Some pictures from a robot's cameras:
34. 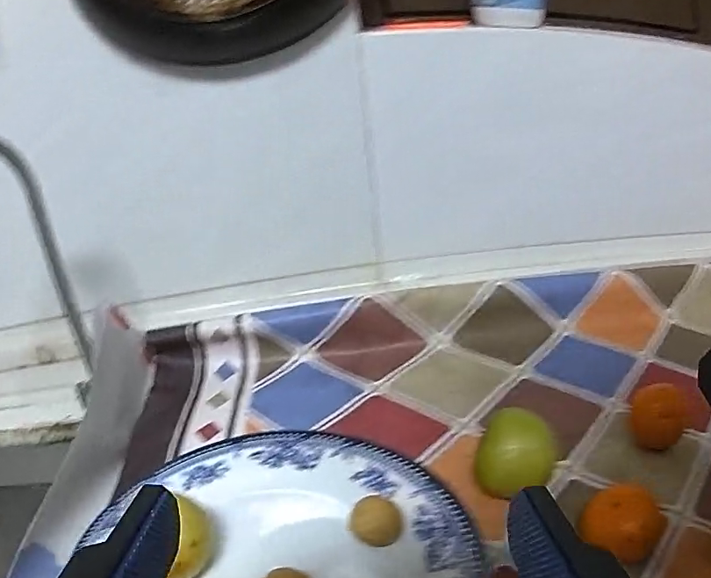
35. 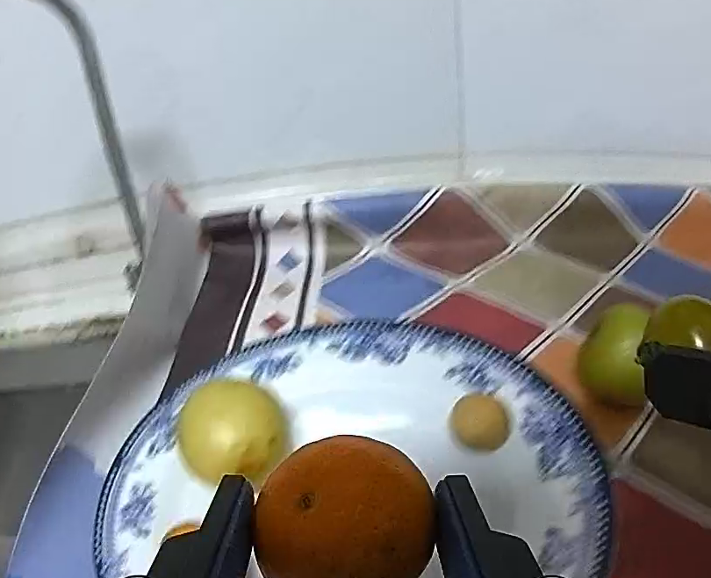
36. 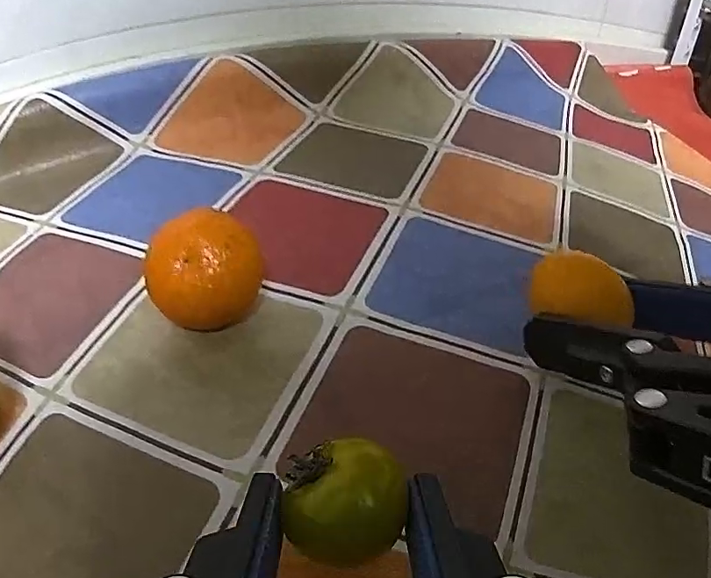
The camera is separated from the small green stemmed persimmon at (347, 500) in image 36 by 0.10 metres.
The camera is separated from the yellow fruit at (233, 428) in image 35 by 0.20 metres.
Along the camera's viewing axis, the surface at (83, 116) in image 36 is 0.26 metres out.
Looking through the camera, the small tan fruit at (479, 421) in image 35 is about 0.22 metres away.
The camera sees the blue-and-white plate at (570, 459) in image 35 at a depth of 0.21 metres.
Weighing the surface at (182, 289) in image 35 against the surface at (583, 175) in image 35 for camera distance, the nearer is the surface at (182, 289) in image 35.
